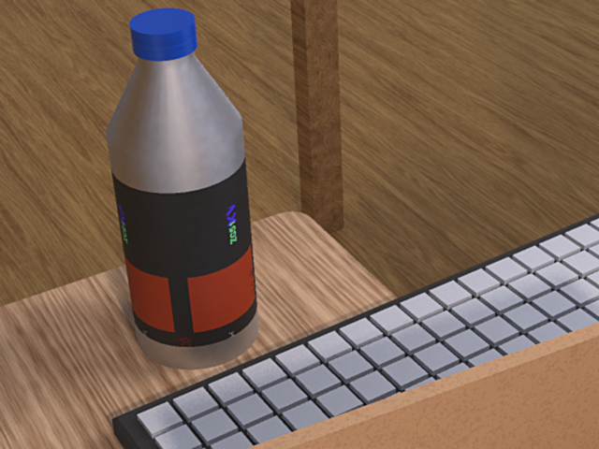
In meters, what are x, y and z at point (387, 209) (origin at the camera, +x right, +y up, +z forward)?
(0.161, 0.028, 2.212)

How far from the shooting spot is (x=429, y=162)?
234.6 cm

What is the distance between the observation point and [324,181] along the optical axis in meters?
2.08

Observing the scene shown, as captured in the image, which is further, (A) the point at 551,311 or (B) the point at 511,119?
(B) the point at 511,119

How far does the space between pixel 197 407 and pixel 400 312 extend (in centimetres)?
12.1

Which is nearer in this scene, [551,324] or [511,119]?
[551,324]

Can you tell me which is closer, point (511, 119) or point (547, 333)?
point (547, 333)

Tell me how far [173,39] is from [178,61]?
12mm

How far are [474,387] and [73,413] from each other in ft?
0.81

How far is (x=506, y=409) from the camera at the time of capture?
1.444 feet

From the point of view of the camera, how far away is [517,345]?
0.60 metres

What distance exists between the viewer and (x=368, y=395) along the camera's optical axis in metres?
0.58

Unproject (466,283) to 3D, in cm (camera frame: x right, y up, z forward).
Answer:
(8.9, -3.2, 64.7)

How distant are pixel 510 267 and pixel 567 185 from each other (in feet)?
5.39

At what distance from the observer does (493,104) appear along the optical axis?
8.314 ft

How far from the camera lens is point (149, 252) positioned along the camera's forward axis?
0.59m

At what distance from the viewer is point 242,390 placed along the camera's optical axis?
1.911 feet
